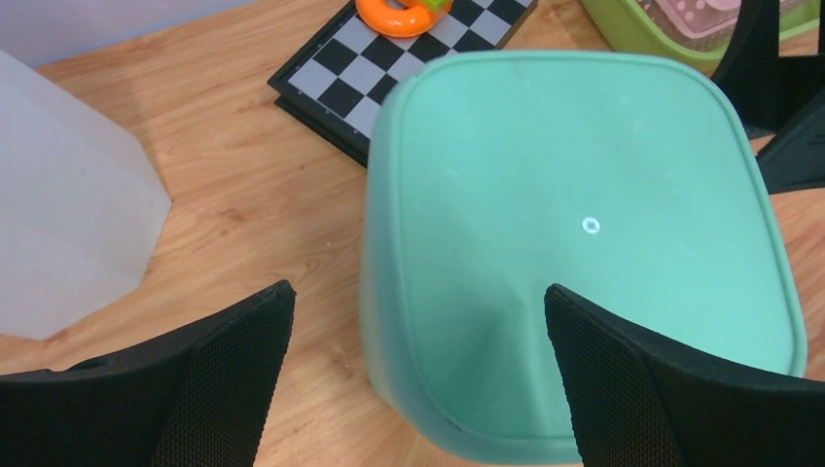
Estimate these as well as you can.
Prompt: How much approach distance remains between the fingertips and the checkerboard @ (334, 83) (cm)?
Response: 31 cm

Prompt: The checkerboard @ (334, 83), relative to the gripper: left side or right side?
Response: Left

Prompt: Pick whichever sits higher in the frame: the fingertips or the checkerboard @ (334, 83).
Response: The checkerboard @ (334, 83)

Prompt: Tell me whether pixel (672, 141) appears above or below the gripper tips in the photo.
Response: Above

